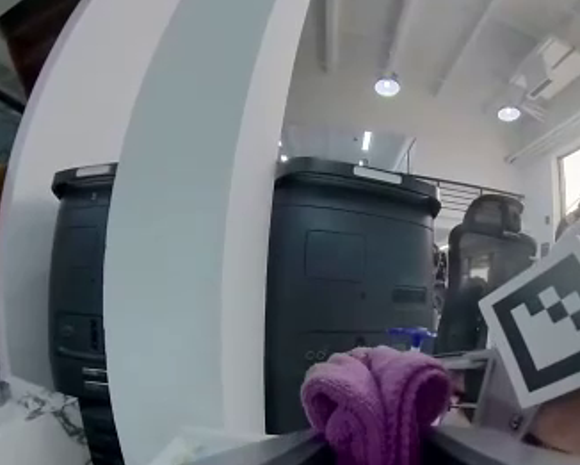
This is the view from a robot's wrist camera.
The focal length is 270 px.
the spot at pixel (394, 218) depth value ... 69.3 cm.
foreground pick, the spot at pixel (177, 243) vs the spot at pixel (427, 61) ... The spot at pixel (177, 243).
the spot at pixel (358, 291) depth estimate ... 65.2 cm.
the spot at pixel (385, 113)–the spot at pixel (427, 61) distance ... 139.3 cm.
